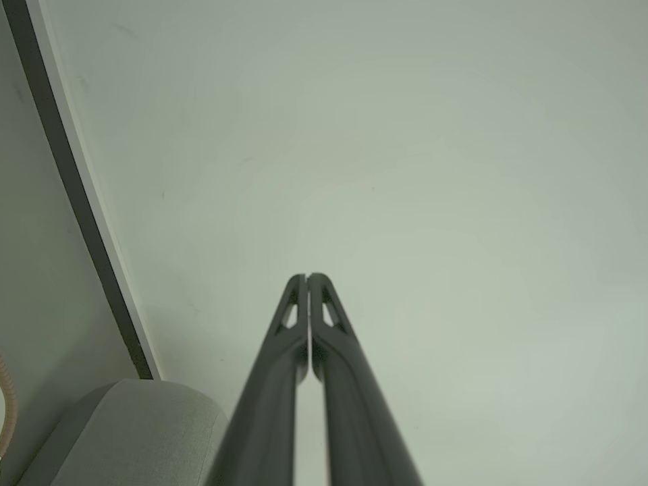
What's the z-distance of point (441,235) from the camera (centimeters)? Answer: 71.2 cm
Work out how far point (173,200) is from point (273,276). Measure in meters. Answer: 0.272 m
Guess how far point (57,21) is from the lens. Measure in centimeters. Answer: 50.0 cm
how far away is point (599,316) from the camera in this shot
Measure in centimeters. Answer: 82.4 cm
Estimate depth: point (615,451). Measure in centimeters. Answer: 114.7 cm
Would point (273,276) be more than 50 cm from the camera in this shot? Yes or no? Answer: Yes
